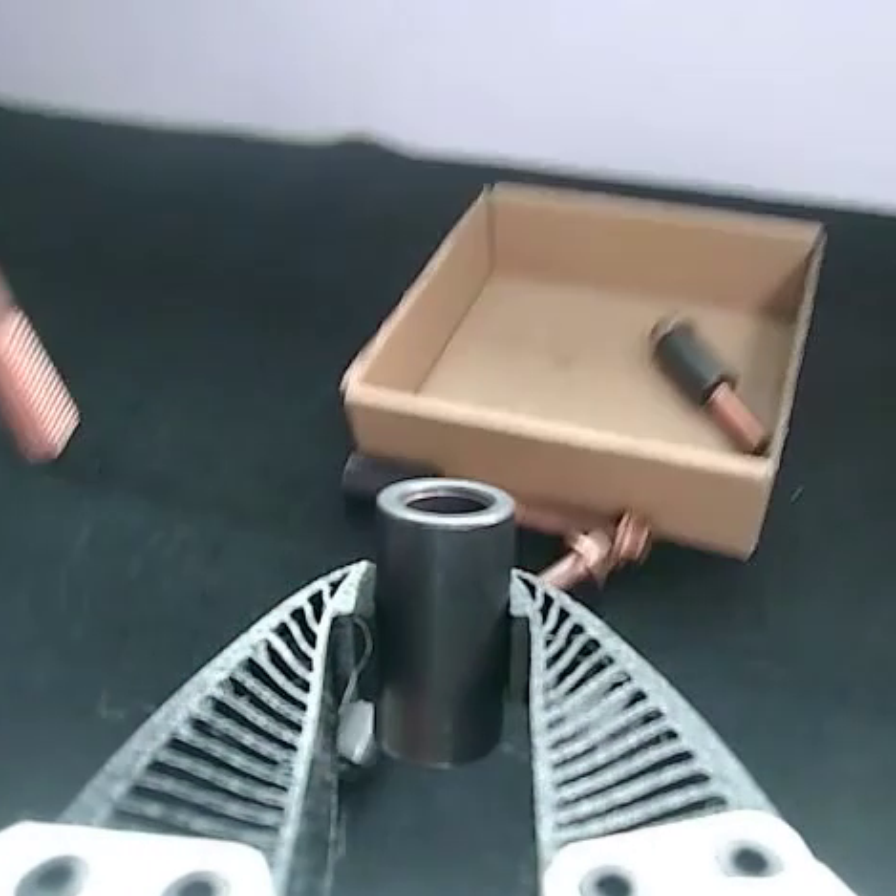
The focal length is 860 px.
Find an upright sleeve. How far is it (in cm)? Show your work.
Pixel: (444, 650)
Endpoints: (445, 480), (448, 764)
Span in the image = √((448 - 445)² + (764 - 480)²) = 284 px
Actual span ≈ 4.1 cm
Depth = focal length · actual span / span in the image = 860 · 4.1 / 284 = 12.4 cm
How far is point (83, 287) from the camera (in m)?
0.459
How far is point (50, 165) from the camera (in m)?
0.570
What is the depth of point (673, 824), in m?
0.086
